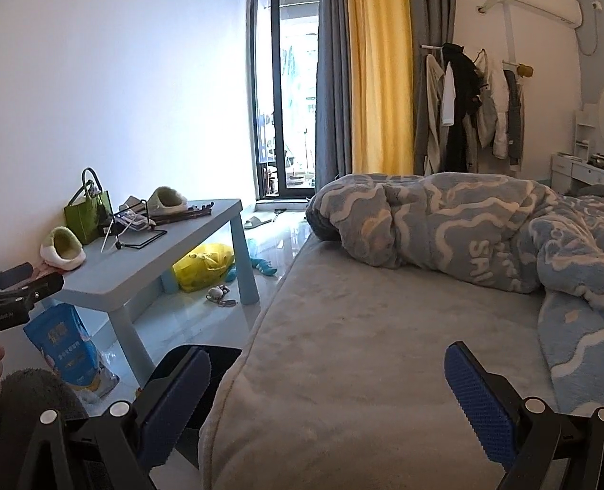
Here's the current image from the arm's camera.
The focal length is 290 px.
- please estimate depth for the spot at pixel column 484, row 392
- 0.2 feet.
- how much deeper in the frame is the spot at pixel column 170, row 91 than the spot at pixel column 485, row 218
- 2.8 feet.
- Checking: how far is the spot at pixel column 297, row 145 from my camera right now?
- 8.4 feet.
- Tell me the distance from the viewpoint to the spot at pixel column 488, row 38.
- 5.1 feet.
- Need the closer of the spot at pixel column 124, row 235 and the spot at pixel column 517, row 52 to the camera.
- The spot at pixel column 124, row 235.
